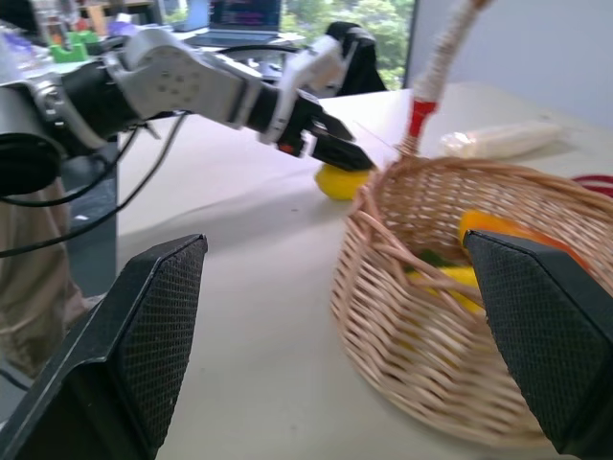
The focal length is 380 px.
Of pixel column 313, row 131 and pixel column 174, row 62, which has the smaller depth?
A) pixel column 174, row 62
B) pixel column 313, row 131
A
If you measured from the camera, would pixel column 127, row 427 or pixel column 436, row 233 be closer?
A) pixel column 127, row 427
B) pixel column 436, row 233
A
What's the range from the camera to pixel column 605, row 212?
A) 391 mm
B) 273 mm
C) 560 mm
B
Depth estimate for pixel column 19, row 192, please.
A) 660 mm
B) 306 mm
B
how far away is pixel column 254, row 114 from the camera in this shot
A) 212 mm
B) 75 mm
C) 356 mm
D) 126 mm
C
